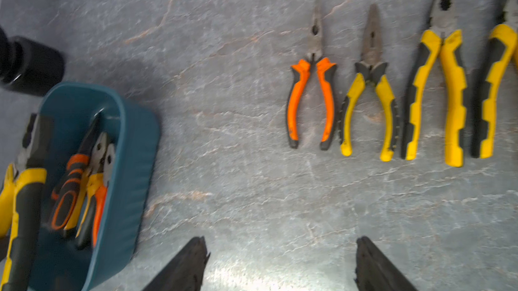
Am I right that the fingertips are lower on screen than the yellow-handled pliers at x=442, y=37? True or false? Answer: True.
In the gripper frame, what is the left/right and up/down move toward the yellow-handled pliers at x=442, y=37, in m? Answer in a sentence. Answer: The sideways and vertical offset from the gripper's axis to the yellow-handled pliers at x=442, y=37 is 0.164 meters to the right and 0.072 meters up.
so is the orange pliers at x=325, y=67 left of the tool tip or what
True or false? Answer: False
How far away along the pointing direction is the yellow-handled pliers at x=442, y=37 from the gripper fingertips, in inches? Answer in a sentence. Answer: To be level with the yellow-handled pliers at x=442, y=37, the gripper must still advance 6.6 inches.
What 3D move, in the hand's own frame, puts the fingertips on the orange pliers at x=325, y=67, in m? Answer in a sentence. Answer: Measured from the fingertips in the gripper frame, the orange pliers at x=325, y=67 lies 0.051 meters to the right, 0.042 meters up and 0.178 meters forward.
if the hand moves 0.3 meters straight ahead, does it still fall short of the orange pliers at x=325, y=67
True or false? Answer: False
